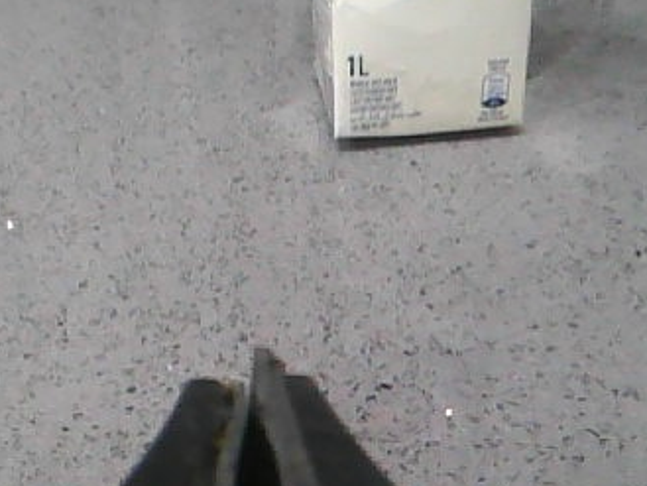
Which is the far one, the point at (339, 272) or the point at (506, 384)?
the point at (339, 272)
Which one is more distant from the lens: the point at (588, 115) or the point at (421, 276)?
the point at (588, 115)
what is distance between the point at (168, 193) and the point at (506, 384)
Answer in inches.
5.8 in
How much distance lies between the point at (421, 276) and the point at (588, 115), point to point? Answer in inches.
4.9 in
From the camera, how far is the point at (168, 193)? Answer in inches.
14.1 in
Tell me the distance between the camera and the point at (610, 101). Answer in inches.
15.9 in
